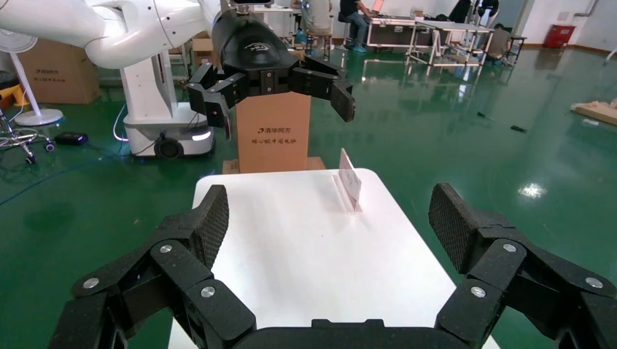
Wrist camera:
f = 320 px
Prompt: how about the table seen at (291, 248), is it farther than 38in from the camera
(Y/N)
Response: N.

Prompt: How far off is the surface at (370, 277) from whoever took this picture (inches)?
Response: 24.9in.

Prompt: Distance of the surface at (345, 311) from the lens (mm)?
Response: 569mm.

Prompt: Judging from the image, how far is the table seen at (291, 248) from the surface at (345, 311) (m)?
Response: 0.189m.

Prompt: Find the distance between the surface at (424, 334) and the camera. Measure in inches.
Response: 2.6in.

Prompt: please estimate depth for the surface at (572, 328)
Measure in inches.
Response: 3.3in.

